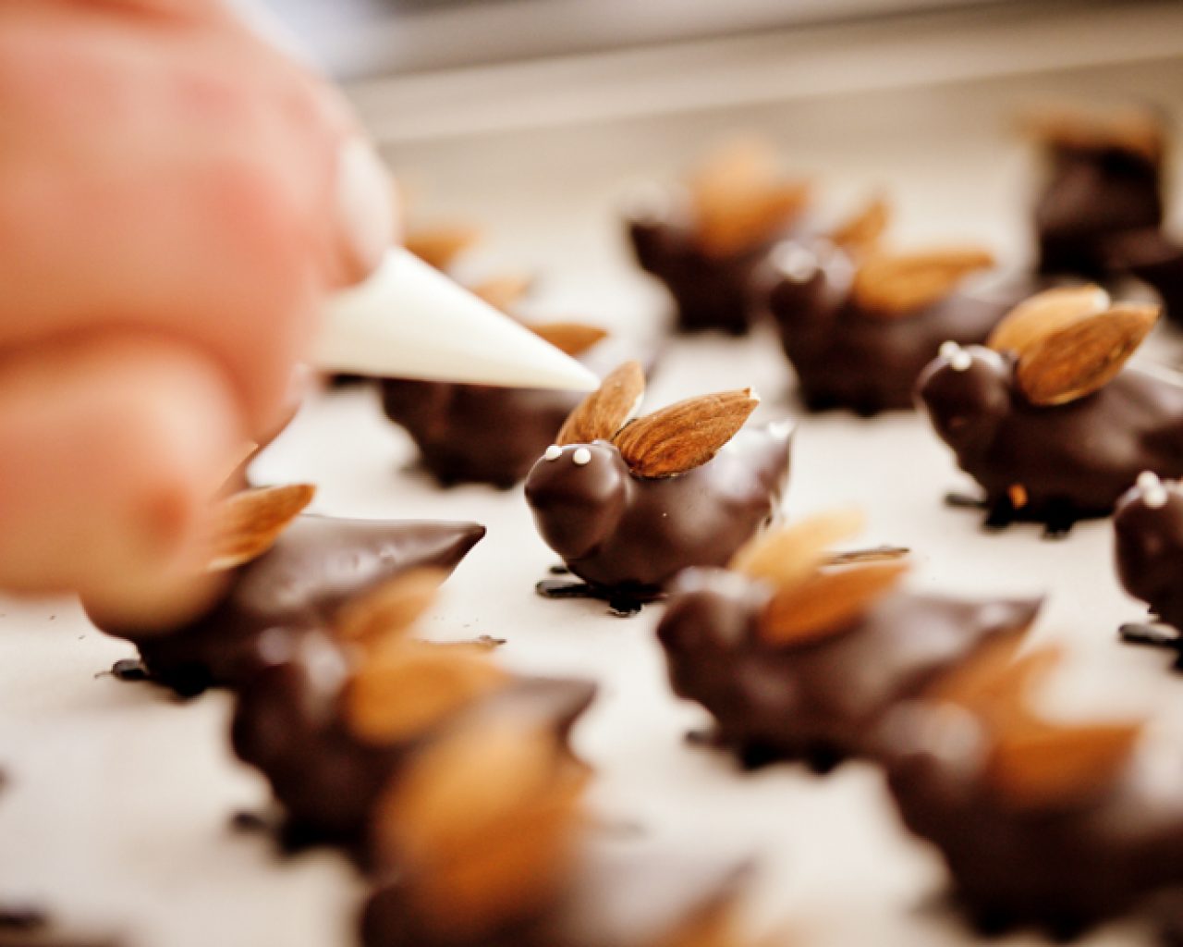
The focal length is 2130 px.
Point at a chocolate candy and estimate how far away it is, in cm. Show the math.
Location: (295, 595)
Endpoints: (146, 666), (476, 523)
Apparent span = sqrt((476 - 146)**2 + (666 - 523)**2) = 360 px
Physical span ~ 5.2 cm
Depth = focal length * physical span / apparent span = 2130 * 5.2 / 360 = 30.8 cm
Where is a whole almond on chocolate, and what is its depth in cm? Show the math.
Location: (684, 434)
Endpoints: (625, 460), (759, 400)
Apparent span = sqrt((759 - 625)**2 + (460 - 400)**2) = 147 px
Physical span ~ 2.2 cm
Depth = focal length * physical span / apparent span = 2130 * 2.2 / 147 = 31.9 cm
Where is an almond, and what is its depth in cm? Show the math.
Location: (482, 824)
Endpoints: (433, 924), (537, 730)
Apparent span = sqrt((537 - 433)**2 + (924 - 730)**2) = 220 px
Physical span ~ 2.3 cm
Depth = focal length * physical span / apparent span = 2130 * 2.3 / 220 = 22.3 cm
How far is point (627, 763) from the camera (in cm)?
28.2
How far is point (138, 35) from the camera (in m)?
0.23
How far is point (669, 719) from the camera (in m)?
0.29
